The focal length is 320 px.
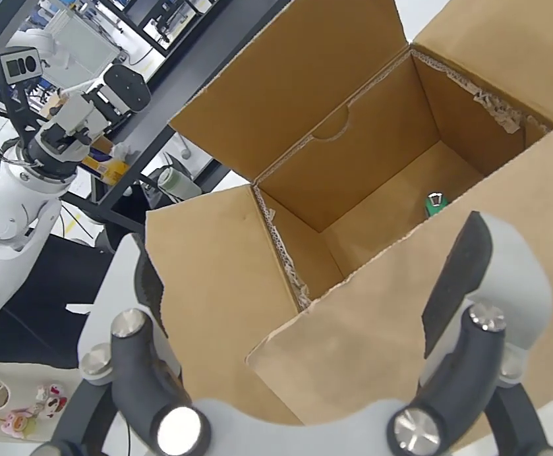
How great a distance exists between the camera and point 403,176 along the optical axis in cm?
43.3

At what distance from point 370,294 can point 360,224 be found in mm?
289

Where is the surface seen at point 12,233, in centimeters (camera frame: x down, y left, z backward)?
(0.9, 34.3, -43.9)

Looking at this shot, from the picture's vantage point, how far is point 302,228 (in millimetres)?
424

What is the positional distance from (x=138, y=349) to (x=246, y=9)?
36.66 inches

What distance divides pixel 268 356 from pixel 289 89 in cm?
24.0

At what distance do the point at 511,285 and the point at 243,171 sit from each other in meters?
0.319

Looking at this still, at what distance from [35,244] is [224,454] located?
530mm

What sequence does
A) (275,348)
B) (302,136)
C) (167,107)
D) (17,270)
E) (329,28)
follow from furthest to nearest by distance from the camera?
(167,107)
(17,270)
(302,136)
(329,28)
(275,348)

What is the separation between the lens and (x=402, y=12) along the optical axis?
1.471m

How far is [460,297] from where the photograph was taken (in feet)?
0.261

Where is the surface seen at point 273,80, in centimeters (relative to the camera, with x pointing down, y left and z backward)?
(-13.6, 0.7, -29.7)

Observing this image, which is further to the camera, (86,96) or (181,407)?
(86,96)

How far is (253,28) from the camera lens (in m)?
0.699

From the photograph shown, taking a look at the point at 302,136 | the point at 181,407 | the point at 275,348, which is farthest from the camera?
the point at 302,136

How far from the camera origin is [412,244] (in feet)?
0.527

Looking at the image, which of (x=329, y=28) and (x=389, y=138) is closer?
(x=329, y=28)

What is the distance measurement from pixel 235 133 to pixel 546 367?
12.04 inches

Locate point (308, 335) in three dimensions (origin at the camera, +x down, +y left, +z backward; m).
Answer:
(0.063, -0.017, -0.184)

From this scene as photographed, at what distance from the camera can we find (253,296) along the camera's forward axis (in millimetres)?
288

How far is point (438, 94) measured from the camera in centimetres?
32.2

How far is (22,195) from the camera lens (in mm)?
414

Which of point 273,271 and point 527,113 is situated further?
point 273,271
